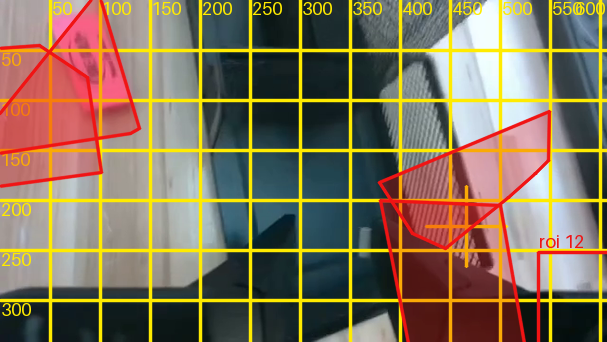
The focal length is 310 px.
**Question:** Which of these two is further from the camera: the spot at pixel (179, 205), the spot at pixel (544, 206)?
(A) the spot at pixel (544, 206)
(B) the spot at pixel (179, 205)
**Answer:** A

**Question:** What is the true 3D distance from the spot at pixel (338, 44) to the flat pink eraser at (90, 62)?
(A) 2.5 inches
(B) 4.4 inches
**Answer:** B

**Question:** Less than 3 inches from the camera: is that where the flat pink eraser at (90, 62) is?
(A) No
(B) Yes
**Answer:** A

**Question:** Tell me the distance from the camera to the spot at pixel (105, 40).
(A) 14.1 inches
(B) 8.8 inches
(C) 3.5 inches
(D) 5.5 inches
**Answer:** D

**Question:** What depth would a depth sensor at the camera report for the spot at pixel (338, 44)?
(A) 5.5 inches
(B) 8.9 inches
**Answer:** A

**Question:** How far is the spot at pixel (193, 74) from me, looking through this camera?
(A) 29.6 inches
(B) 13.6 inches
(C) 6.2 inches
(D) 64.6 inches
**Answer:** C

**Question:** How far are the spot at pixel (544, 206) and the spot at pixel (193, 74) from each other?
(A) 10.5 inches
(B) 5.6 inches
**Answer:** A

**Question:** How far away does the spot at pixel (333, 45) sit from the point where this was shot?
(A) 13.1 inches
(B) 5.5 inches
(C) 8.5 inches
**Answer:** B

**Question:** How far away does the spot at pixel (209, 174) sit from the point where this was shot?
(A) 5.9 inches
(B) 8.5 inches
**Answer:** A

